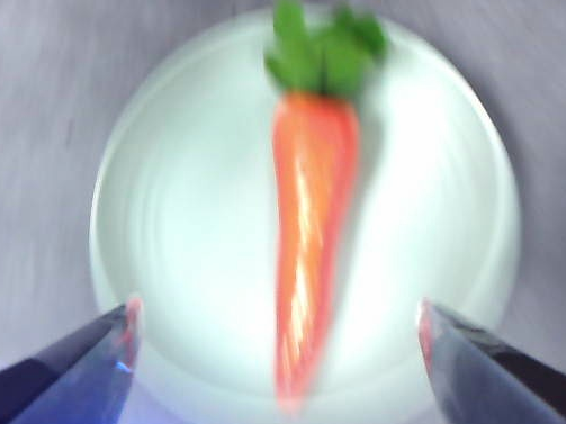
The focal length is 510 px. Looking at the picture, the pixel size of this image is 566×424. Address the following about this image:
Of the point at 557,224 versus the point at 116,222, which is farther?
the point at 116,222

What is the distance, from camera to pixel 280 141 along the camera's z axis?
232mm

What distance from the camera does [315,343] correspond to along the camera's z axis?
0.764ft

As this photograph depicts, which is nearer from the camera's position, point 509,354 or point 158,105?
point 509,354

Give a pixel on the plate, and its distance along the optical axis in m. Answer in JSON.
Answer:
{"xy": [185, 216], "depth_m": 0.279}

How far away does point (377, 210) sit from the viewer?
0.25 metres

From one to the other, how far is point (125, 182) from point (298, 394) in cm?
15.3

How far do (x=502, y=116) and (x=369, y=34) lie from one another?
0.244 ft

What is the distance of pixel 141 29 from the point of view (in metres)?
0.30

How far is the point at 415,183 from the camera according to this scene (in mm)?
243

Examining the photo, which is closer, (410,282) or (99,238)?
(410,282)

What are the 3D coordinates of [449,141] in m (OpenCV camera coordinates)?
(0.078, -0.033, 0.238)

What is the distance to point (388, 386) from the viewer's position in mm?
239

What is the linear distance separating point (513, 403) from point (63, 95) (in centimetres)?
30.6

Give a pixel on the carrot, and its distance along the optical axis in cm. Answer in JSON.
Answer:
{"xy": [313, 195], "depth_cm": 22.5}

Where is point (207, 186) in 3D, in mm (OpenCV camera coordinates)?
(-41, -14, 277)

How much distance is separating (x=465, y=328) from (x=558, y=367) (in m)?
0.14

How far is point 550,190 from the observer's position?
229 mm

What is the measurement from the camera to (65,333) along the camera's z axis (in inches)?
11.49
